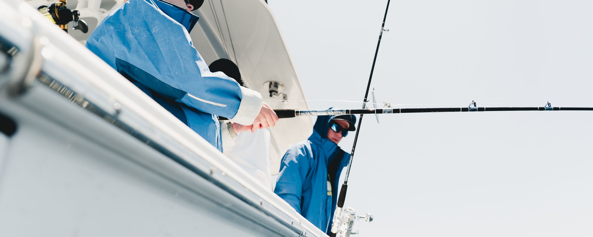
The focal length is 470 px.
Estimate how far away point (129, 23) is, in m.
1.558
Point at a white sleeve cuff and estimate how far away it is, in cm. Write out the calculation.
Position in the image: (248, 107)
Opposite edges: (241, 124), (254, 91)
Apparent size = √((254 − 241)² + (124 − 91)²) = 35 px
Physical size ≈ 13.0 cm
Distance from the camera = focal length × physical size ÷ apparent size = 470 × 13.0 ÷ 35 = 174.6 cm
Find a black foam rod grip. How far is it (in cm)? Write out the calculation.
Position in the image: (278, 112)
Opposite edges: (218, 118), (296, 112)
Apparent size = √((296 − 218)² + (118 − 112)²) = 78 px
Physical size ≈ 35.9 cm
Distance from the camera = focal length × physical size ÷ apparent size = 470 × 35.9 ÷ 78 = 216.3 cm
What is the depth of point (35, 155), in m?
0.812
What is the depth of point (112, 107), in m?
0.857
